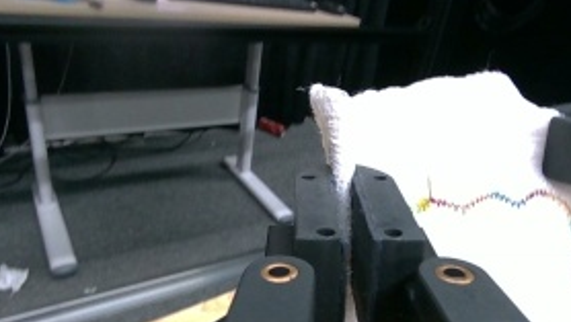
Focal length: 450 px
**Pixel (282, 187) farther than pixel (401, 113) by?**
1.75 meters

